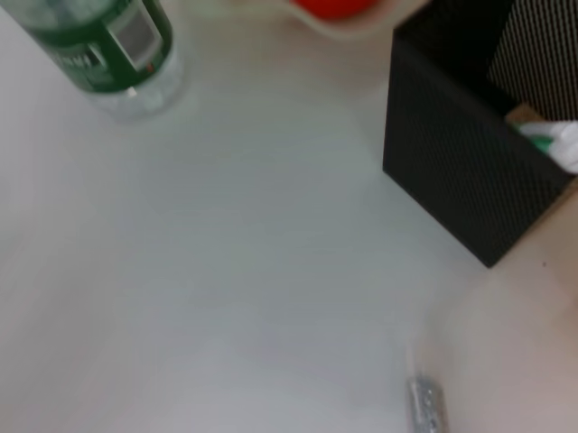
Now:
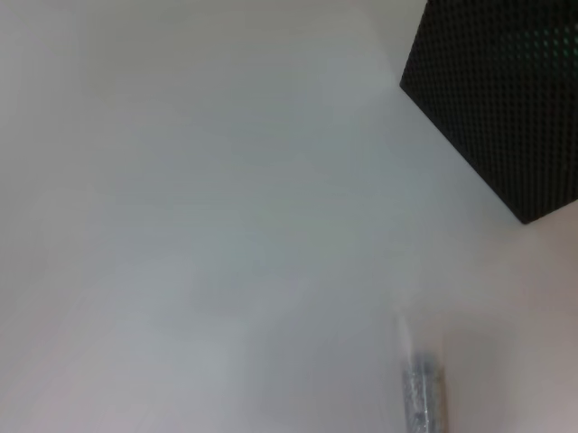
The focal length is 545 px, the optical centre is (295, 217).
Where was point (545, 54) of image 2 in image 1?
[462, 148]
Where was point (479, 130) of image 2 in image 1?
[440, 200]
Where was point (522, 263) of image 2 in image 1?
[492, 301]
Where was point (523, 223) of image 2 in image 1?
[487, 268]
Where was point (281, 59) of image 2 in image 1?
[288, 158]
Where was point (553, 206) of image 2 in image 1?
[502, 252]
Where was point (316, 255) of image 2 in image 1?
[327, 307]
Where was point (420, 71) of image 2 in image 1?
[392, 160]
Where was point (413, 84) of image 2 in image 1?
[390, 169]
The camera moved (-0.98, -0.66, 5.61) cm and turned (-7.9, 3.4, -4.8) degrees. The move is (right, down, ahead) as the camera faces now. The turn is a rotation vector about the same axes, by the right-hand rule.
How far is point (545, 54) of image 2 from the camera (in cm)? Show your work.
In image 1: (462, 148)
Lens distortion: small
With the camera's turn undone = (462, 148) rotated by (7.9, -3.4, 4.8) degrees = (439, 85)
Parallax in x = 439 - 545 = -106 px
Pixels from centre = 439 - 295 = 144 px
Depth = (focal length * move right - pixels from centre * move ahead) / parallax = (545 * (-0.98) - 144 * 5.61) / (-106) = (-534.1 - 807.84) / (-106) = -1341.94 / (-106) = 12.7 cm
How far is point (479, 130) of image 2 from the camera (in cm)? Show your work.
In image 1: (440, 200)
Lens distortion: small
With the camera's turn undone = (440, 200) rotated by (7.9, -3.4, 4.8) degrees = (411, 136)
Parallax in x = 411 - 479 = -68 px
Pixels from centre = 411 - 295 = 116 px
Depth = (focal length * move right - pixels from centre * move ahead) / parallax = (545 * (-0.98) - 116 * 5.61) / (-68) = (-534.1 - 650.76) / (-68) = -1184.86 / (-68) = 17.4 cm
